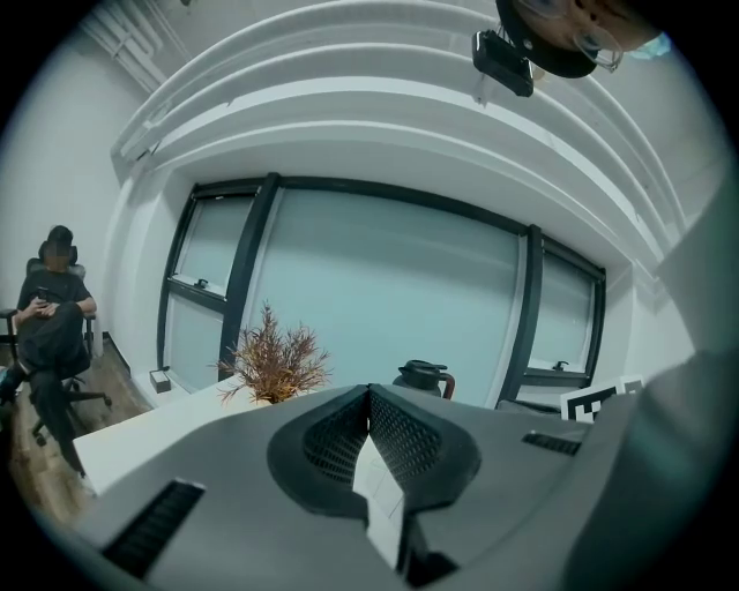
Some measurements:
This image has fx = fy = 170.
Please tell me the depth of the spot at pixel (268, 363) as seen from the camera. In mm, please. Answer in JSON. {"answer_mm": 297}
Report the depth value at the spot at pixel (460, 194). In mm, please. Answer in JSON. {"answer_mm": 802}
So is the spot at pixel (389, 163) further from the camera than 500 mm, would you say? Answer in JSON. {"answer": true}
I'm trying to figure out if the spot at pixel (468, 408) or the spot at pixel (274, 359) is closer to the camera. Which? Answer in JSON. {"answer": "spot at pixel (468, 408)"}
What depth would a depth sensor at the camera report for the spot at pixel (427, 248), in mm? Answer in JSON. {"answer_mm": 918}
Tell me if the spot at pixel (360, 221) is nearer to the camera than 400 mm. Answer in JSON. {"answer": false}
